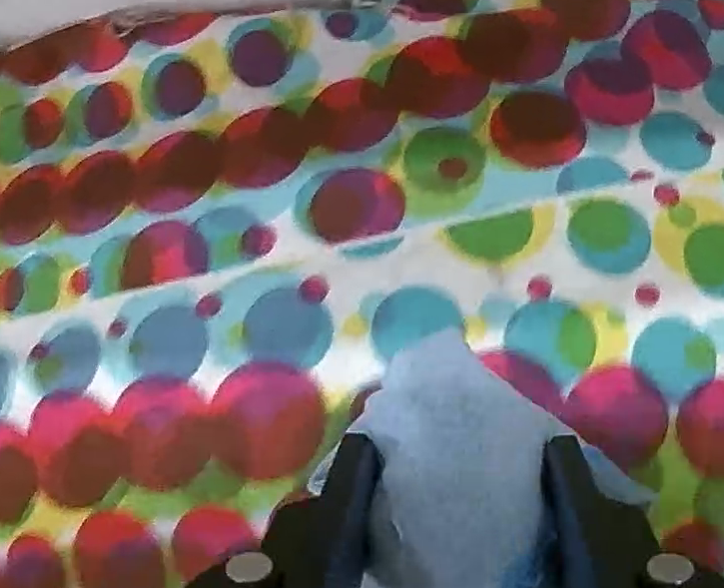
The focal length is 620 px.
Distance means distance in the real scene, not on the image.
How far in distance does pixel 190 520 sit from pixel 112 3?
177 mm

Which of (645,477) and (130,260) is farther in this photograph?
(130,260)

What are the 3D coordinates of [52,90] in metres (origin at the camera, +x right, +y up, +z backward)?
(-0.122, 0.076, -0.205)

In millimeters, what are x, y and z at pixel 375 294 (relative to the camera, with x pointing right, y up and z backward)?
(4, 0, -165)

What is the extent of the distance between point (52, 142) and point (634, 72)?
0.696 ft

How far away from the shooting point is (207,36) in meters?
0.195

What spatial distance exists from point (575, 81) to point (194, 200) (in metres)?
0.129

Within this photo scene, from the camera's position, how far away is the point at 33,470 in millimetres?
159

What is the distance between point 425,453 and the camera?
0.346 ft

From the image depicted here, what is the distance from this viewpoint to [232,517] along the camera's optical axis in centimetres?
14.7

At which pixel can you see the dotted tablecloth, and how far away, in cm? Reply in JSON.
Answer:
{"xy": [668, 237], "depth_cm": 15.9}

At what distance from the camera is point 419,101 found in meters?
0.188

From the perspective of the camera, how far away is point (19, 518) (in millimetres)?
154

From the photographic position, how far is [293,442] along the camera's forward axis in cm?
15.3

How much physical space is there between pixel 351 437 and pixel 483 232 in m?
0.079

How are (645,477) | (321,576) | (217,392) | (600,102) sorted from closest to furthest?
(321,576) → (645,477) → (217,392) → (600,102)

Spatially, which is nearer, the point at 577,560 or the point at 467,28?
the point at 577,560

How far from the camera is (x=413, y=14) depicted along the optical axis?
0.189 m
